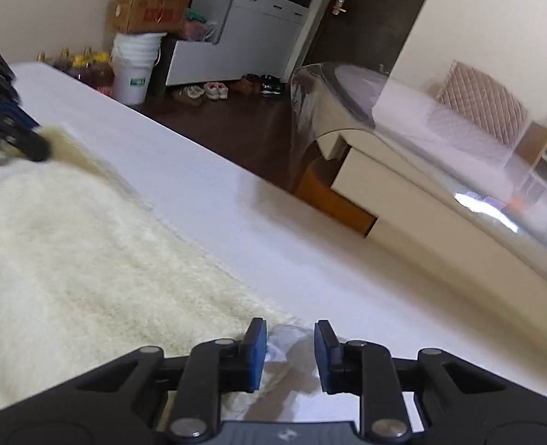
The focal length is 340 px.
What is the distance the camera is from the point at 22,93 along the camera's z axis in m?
0.296

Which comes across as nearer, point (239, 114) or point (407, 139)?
point (407, 139)

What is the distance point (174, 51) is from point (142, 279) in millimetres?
2106

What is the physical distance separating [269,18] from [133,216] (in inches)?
109.91

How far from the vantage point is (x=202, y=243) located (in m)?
0.207

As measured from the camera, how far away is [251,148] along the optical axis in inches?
75.63

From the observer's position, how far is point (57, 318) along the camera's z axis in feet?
0.420

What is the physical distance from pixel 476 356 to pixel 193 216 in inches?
8.81

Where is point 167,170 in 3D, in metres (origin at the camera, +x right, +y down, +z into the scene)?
(-0.084, -0.042, 0.261)

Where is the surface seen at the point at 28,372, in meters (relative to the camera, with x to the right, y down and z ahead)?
(-0.102, 0.058, 0.102)

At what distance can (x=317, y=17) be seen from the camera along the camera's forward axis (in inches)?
113.44

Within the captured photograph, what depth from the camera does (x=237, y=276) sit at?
0.632ft

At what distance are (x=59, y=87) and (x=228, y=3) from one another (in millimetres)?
2104

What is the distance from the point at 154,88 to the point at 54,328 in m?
2.216

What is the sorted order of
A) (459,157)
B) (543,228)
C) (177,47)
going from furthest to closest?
(177,47), (459,157), (543,228)

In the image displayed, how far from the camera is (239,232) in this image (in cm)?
22.8

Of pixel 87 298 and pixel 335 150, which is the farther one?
pixel 335 150

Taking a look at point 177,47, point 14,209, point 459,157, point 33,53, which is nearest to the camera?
point 14,209

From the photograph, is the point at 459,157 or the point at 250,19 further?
the point at 250,19

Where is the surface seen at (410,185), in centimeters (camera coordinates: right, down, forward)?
(9.8, -2.8, 23.1)

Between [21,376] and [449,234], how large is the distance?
27.5 centimetres

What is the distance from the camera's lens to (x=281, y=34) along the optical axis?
273.1 cm

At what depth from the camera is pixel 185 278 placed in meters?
0.176
